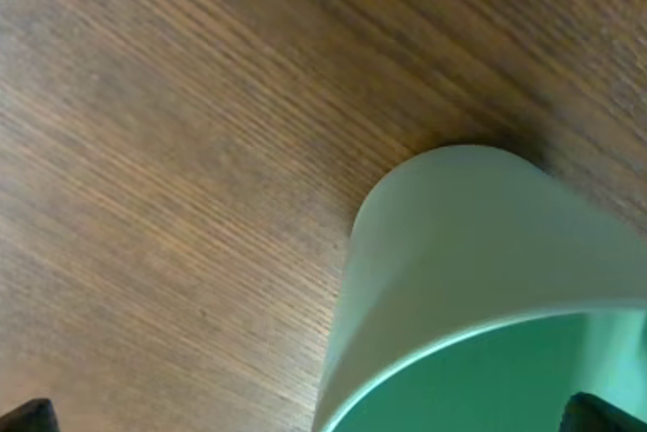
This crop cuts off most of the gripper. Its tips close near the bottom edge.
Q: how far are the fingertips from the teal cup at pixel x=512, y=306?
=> Roughly 0.046 m.
